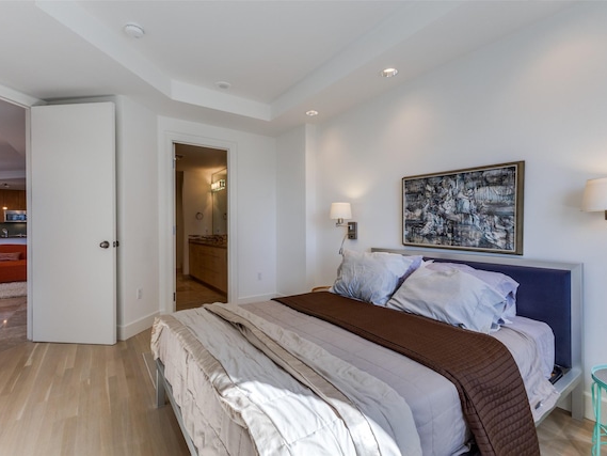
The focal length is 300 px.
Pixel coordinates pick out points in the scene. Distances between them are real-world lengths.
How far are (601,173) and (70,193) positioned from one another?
4.21m

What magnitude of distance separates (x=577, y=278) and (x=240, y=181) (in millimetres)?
3665

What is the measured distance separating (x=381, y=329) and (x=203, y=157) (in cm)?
502

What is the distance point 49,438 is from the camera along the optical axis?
1665 millimetres

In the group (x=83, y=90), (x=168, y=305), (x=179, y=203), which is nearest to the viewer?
(x=83, y=90)

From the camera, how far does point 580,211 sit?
1907 mm

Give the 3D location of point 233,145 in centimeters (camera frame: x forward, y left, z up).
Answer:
(423, 99, 115)

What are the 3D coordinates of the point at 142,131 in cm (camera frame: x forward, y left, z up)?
(336, 181, 108)

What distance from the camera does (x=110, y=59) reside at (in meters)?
2.35

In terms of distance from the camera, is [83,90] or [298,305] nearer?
[298,305]

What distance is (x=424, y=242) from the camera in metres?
2.74

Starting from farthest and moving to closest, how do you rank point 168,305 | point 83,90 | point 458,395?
point 168,305 > point 83,90 > point 458,395

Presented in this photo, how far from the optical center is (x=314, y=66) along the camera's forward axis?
2.95 metres

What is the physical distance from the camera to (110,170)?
2.96 meters

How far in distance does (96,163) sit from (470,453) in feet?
11.7

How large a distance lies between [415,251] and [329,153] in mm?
1693

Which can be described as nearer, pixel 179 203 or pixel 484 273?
pixel 484 273

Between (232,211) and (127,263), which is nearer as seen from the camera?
(127,263)

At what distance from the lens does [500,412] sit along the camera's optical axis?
1258 mm

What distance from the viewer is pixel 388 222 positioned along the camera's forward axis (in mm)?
3097

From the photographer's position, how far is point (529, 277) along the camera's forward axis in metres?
2.00

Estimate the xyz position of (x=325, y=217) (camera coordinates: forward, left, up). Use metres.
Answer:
(3.92, -0.28, 0.14)

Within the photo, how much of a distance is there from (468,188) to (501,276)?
29.0 inches
